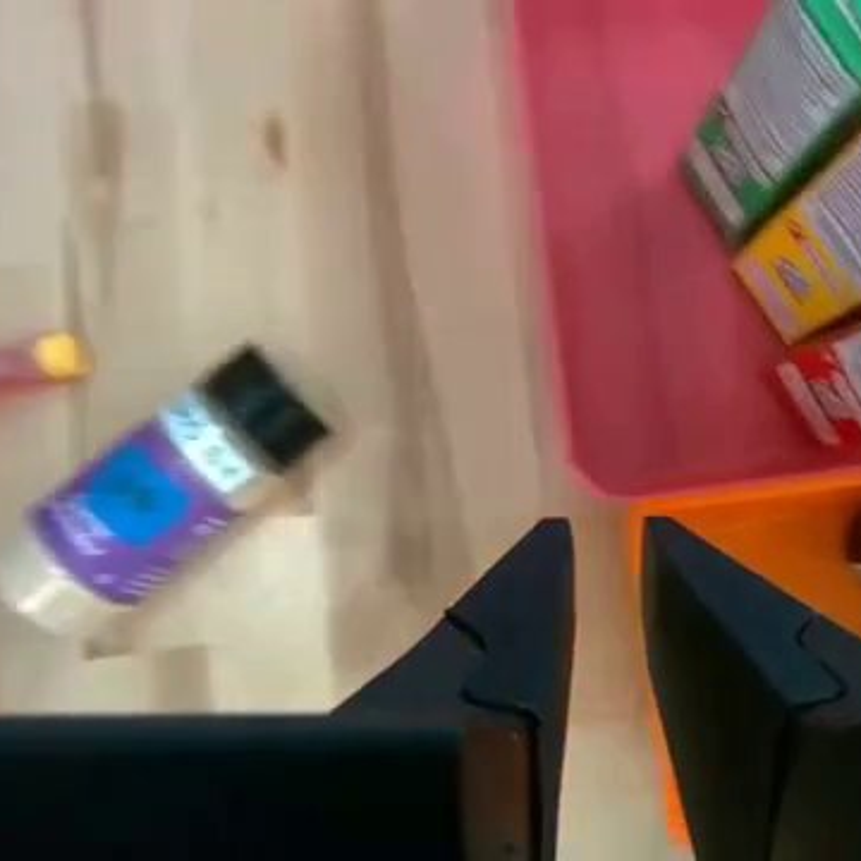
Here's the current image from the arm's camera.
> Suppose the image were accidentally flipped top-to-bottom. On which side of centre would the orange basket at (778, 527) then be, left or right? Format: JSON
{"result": "right"}
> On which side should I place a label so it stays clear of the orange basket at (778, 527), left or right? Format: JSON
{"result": "left"}
